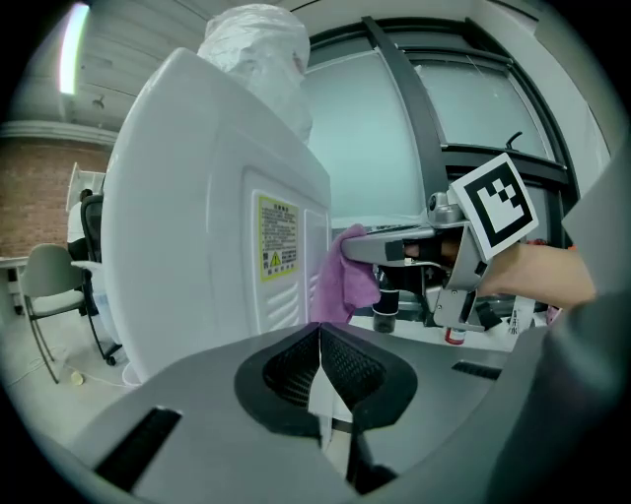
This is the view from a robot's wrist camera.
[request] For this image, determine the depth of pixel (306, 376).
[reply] 8.4 cm
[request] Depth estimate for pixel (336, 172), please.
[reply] 67.1 cm
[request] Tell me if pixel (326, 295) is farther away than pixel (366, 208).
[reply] no
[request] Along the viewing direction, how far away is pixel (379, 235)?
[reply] 14.2 cm
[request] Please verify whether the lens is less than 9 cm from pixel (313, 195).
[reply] no
